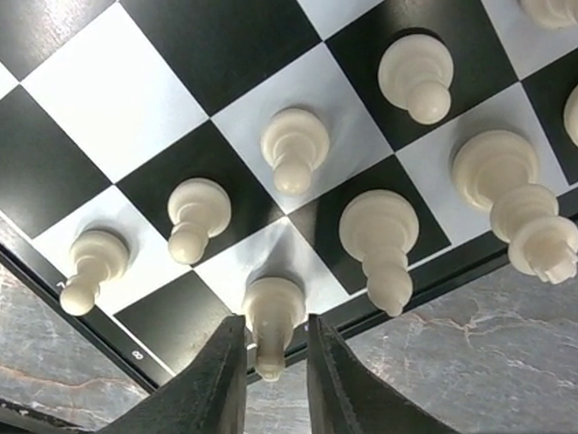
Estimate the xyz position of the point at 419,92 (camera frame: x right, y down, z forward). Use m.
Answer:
(0.025, -0.023, 0.114)

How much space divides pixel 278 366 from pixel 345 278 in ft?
0.108

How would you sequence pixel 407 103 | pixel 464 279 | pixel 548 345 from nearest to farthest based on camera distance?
pixel 407 103 < pixel 464 279 < pixel 548 345

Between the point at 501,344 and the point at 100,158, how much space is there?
14.0cm

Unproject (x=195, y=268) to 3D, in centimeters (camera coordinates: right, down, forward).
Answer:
(-2.6, 1.4, 16.4)

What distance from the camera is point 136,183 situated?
0.495 feet

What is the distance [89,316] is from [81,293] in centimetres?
3.3

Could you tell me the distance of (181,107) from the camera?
14.0cm

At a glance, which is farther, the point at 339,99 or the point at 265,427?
the point at 265,427

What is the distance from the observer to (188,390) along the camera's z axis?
0.094 metres

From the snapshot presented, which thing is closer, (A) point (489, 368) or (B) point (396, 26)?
(B) point (396, 26)

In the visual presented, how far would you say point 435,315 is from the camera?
0.190 m

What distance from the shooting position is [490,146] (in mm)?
136

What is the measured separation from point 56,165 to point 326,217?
0.227 feet

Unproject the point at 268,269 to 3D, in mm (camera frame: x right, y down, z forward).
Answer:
(-6, 15, 162)

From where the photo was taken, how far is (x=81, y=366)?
0.685 feet

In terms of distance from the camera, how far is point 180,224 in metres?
0.139

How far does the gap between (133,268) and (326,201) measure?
57mm

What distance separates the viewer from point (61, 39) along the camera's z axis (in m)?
0.133

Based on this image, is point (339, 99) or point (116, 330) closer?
point (339, 99)

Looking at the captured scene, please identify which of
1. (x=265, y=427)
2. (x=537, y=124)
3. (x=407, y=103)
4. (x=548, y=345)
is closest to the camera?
(x=407, y=103)

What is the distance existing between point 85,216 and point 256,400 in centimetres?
9.9

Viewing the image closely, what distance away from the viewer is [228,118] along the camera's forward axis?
0.462 ft
